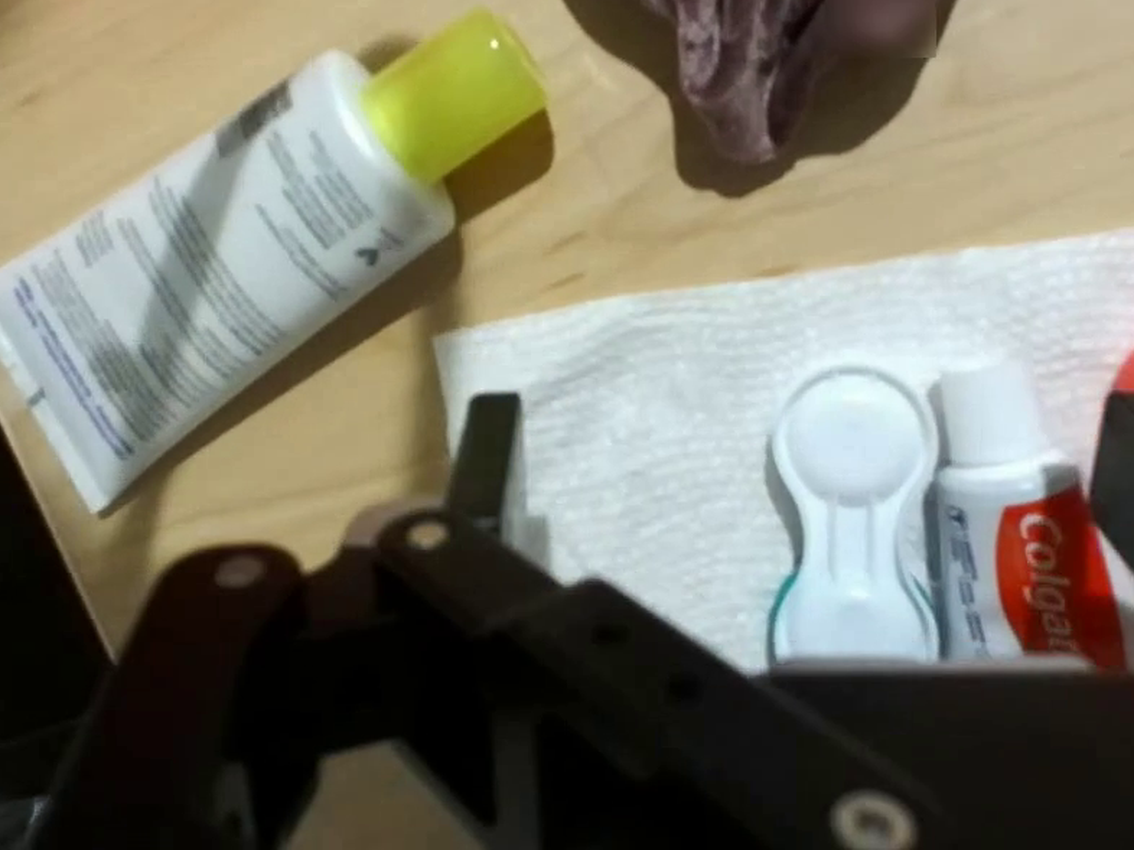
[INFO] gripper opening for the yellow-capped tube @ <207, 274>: 1.6 inches
